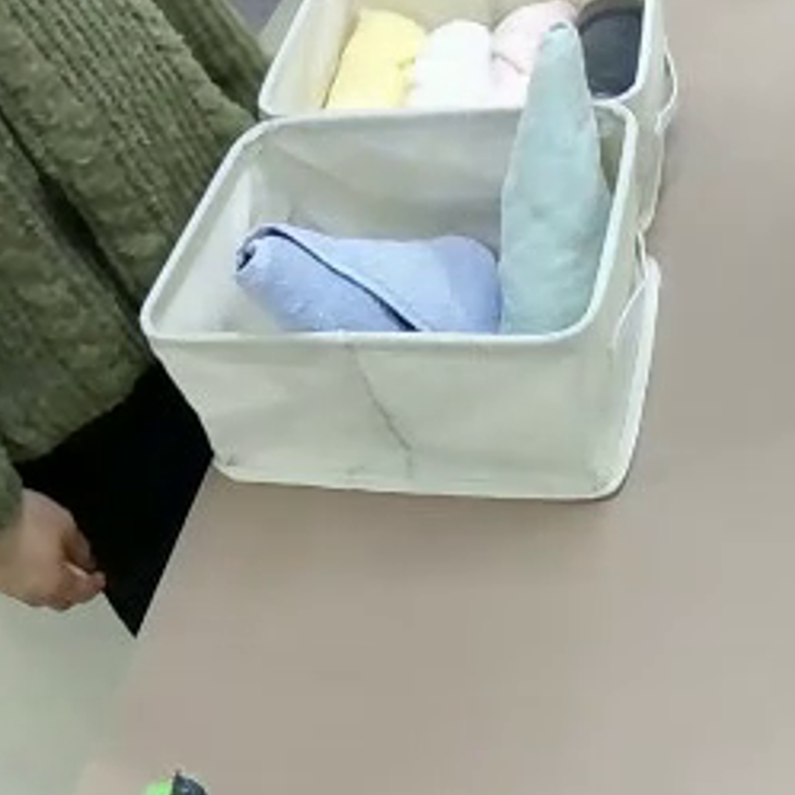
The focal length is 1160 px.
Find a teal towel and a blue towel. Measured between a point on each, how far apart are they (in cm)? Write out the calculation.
Teal towel: at (553, 199), depth ≈ 67.5 cm
Blue towel: at (320, 282), depth ≈ 64.4 cm
Offset across the image ≈ 14.6 cm
Depth offset = 67.5 - 64.4 = 3.1 cm
Distance = sqrt(offset across the image^2 + depth offset^2) = sqrt(14.6^2 + 3.1^2) = 14.9 cm
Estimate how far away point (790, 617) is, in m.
0.616
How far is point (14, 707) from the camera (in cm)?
179.9
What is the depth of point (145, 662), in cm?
69.8
